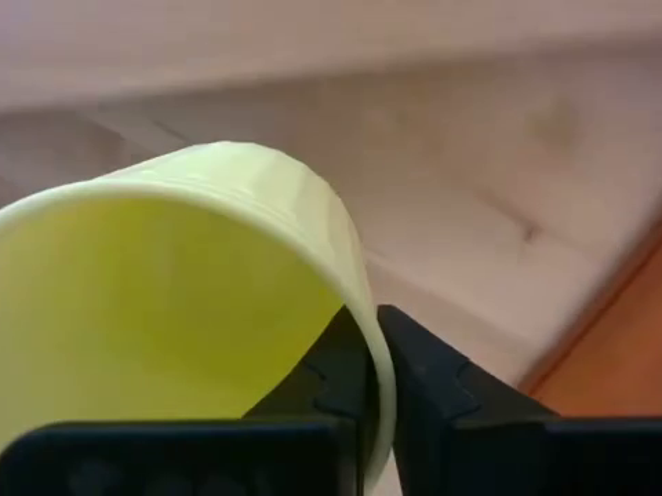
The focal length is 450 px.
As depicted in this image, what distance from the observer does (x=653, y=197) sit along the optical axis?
167 millimetres

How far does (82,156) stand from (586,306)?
22.8cm

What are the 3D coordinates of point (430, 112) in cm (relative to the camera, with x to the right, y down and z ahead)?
(3.8, -5.2, 17.0)

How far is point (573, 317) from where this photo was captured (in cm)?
18.7

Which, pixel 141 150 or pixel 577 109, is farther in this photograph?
pixel 141 150

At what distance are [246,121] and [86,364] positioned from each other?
109mm

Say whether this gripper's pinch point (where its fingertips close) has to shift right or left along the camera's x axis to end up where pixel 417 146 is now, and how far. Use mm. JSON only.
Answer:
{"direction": "right", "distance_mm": 21}

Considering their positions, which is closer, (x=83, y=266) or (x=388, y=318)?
(x=388, y=318)

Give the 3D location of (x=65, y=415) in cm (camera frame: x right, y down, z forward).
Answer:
(-6.3, 4.0, 10.6)

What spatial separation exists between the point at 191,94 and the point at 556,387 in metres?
0.202

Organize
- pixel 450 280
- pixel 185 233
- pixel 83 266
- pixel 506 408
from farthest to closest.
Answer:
pixel 450 280
pixel 185 233
pixel 83 266
pixel 506 408

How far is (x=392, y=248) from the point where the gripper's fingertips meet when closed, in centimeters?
8.4

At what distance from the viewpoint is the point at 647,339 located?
0.183 meters

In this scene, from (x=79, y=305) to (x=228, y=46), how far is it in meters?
0.113

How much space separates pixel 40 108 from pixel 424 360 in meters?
0.203

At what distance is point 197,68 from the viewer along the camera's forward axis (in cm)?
17.9

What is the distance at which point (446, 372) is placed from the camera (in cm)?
7.0

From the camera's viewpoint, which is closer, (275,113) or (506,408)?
(506,408)

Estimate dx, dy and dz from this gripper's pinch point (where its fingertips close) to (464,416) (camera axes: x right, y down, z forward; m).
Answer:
(0.005, 0.003, -0.052)

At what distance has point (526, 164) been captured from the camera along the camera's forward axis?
0.559 feet

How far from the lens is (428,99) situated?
16.9cm

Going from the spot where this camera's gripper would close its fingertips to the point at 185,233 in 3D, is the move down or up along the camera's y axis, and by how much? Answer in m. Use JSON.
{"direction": "up", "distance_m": 0.023}

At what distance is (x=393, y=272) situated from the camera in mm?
193

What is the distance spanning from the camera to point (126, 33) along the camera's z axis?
179 millimetres

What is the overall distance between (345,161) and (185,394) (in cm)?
10.5

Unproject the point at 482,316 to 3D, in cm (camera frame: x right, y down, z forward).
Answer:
(6.6, 3.0, 19.3)

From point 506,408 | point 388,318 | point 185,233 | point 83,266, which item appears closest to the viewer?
point 506,408
